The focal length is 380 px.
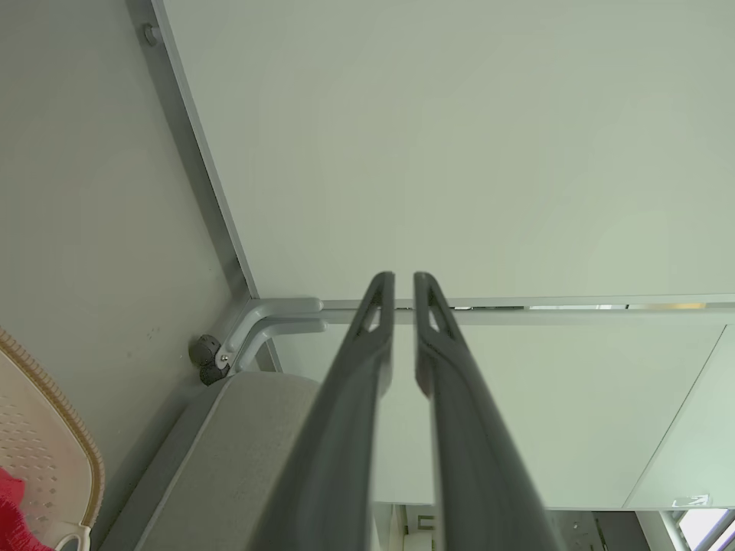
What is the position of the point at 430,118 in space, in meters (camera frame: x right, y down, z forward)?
(0.114, -0.284, 0.661)

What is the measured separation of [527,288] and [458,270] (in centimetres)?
17.1

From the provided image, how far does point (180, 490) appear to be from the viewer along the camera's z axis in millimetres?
575

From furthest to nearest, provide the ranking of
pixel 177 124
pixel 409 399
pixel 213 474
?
pixel 409 399, pixel 177 124, pixel 213 474

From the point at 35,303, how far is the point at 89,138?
259 millimetres

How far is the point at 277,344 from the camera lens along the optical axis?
3.448 ft

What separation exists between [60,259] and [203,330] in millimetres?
365

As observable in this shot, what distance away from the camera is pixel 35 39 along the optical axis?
0.490 metres

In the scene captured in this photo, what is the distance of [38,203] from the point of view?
507 mm

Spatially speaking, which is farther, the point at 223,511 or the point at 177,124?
the point at 177,124

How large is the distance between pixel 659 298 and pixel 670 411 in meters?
0.461

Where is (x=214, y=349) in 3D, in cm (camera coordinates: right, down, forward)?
(-32.6, 15.8, 82.8)

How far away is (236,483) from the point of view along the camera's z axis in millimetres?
578

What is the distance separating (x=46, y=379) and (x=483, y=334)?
0.838 metres

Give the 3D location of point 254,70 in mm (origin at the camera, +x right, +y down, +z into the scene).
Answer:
(-197, -360, 653)

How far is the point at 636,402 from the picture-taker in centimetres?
102.3

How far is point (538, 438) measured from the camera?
1.167 meters

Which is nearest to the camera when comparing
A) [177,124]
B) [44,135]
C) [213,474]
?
[44,135]

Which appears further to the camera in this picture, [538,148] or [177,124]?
[177,124]

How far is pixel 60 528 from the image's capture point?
39.5 centimetres

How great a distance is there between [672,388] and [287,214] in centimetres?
112.2

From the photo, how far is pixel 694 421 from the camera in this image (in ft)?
3.420

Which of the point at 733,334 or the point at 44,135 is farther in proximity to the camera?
the point at 733,334
